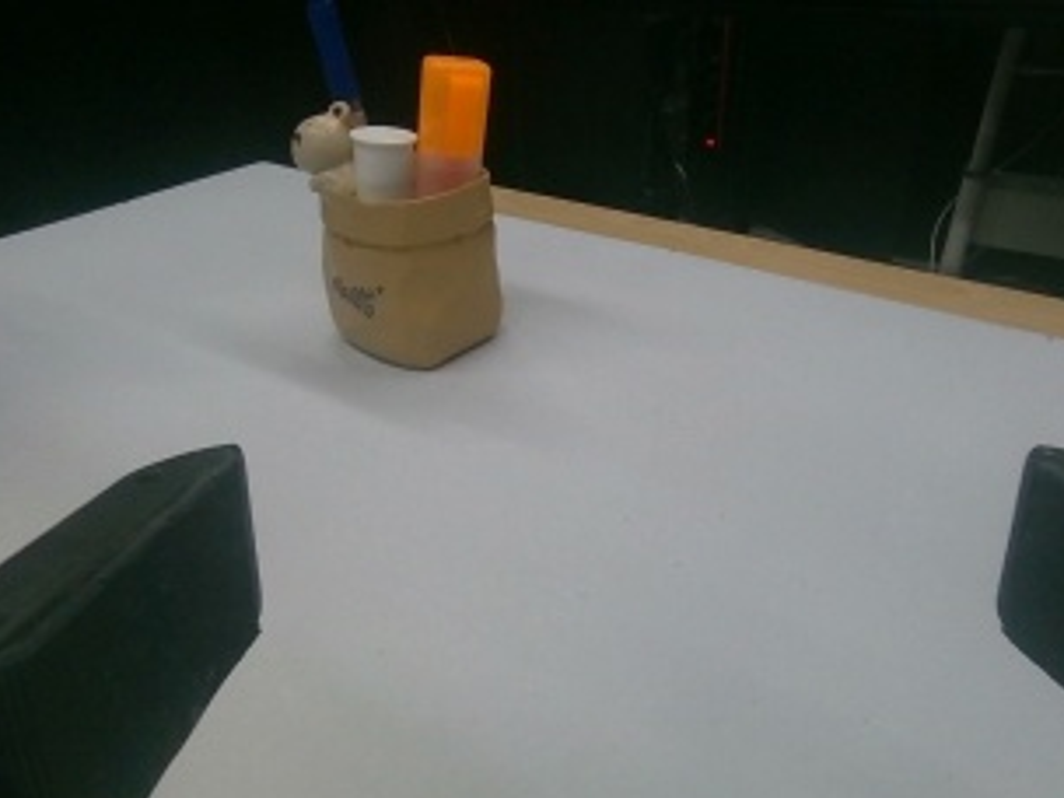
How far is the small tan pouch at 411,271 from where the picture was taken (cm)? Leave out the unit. 31.7
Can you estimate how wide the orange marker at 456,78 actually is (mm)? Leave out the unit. 25
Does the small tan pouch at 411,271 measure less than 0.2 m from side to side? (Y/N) Y
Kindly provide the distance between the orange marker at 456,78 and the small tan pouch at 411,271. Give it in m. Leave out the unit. 0.077
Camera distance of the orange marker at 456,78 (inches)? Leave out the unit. 11.6
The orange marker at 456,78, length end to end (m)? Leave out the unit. 0.049
